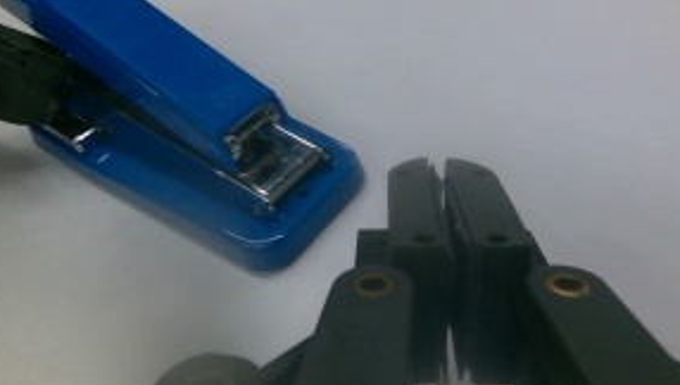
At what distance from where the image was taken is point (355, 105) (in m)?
0.197

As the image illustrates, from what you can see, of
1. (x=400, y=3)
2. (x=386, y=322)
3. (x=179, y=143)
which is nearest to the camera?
(x=386, y=322)

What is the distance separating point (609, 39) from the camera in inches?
7.93

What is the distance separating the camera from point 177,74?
0.493 ft

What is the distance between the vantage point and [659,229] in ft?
0.458

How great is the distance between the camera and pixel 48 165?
0.656ft

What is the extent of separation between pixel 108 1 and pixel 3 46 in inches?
1.76

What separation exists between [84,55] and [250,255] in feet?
0.263

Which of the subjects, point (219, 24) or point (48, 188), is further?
point (219, 24)

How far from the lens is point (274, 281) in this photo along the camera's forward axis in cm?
15.0

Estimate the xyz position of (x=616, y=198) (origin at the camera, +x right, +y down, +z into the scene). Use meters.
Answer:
(0.084, 0.002, 0.149)

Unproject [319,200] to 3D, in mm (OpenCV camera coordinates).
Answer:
(-6, 2, 155)

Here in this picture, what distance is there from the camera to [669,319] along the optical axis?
0.401 ft

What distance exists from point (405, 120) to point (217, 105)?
0.071 m

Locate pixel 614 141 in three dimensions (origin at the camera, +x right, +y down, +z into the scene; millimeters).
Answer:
(92, -17, 164)

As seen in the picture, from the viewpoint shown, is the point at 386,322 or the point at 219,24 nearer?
the point at 386,322

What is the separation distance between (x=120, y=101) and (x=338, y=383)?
6.02 inches

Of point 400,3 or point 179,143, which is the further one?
point 400,3

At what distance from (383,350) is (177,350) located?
100 millimetres

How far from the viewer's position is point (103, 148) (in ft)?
0.604

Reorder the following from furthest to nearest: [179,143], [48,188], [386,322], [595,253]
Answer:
1. [48,188]
2. [179,143]
3. [595,253]
4. [386,322]

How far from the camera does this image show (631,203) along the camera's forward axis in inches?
5.78

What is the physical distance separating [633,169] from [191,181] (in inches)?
5.45
